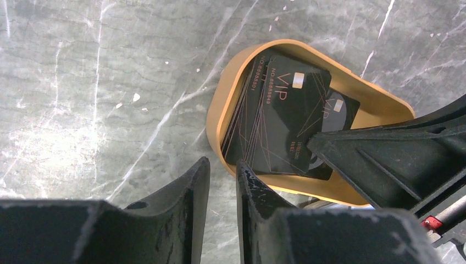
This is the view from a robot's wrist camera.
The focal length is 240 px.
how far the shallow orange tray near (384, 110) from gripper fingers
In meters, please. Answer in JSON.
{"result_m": 0.174}
